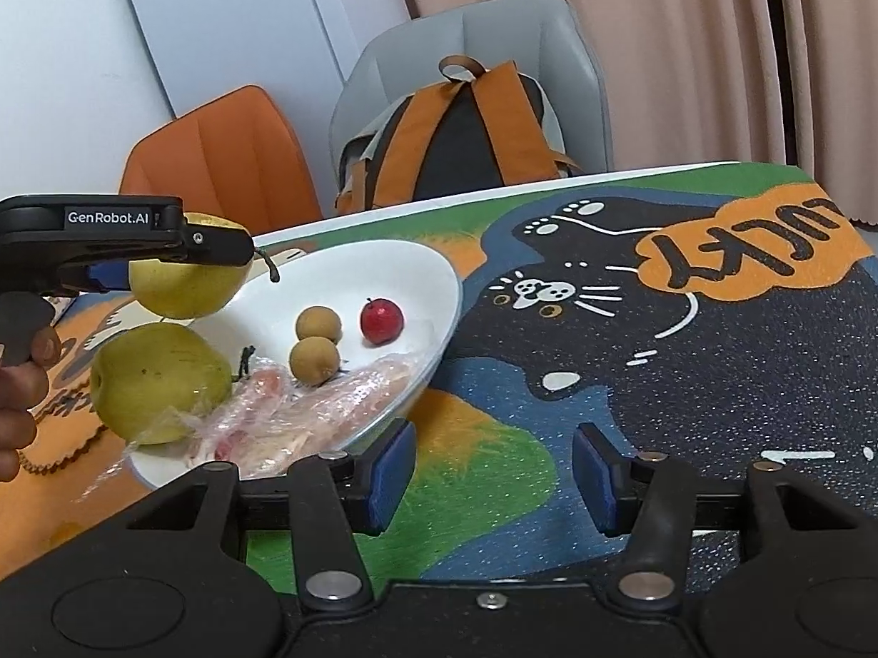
the small red fruit at pixel (382, 320) grasp width: 25 mm.
Distance (the white plate at pixel (339, 279), the backpack at pixel (490, 130)): 417 mm.
farther target (the green-yellow pear at pixel (153, 369), the white plate at pixel (339, 279)): The white plate.
closest between the backpack at pixel (490, 130) and the small red fruit at pixel (382, 320): The small red fruit.
